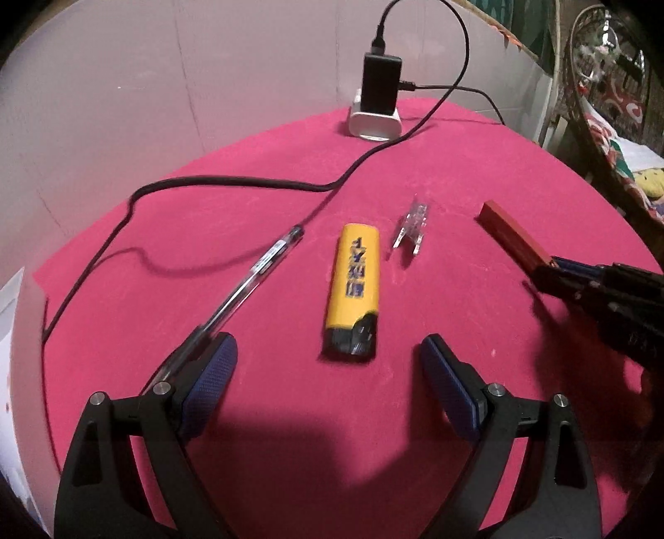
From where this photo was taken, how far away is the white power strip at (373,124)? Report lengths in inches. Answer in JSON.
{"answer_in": 9.3}
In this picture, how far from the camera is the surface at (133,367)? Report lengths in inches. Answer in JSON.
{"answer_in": 4.2}
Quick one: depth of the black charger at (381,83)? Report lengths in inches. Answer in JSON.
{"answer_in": 7.9}
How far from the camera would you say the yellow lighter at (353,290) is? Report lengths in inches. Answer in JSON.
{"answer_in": 4.8}
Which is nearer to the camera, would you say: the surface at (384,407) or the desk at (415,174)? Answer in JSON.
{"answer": "surface at (384,407)"}
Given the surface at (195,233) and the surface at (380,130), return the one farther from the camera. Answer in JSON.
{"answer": "surface at (380,130)"}
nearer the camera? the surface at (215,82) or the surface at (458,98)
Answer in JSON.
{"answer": "surface at (215,82)"}
